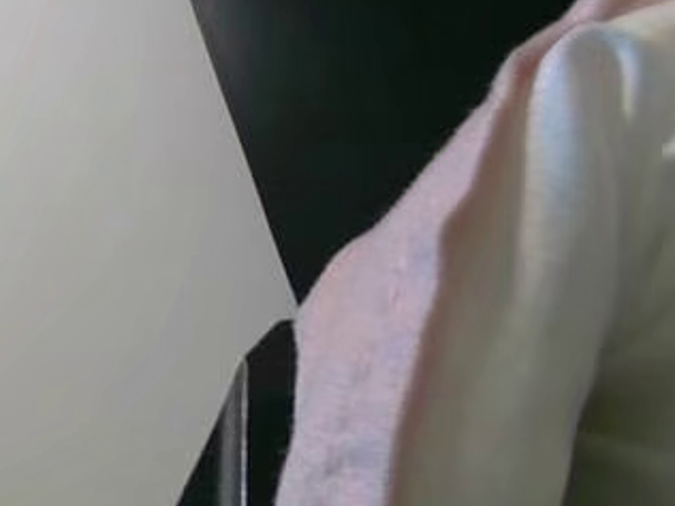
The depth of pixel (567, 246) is 2.7 in.
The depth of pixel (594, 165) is 2.8 in.
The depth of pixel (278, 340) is 3.0 in.
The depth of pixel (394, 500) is 2.4 in.
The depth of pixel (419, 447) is 2.5 in.
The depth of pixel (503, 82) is 2.9 in.
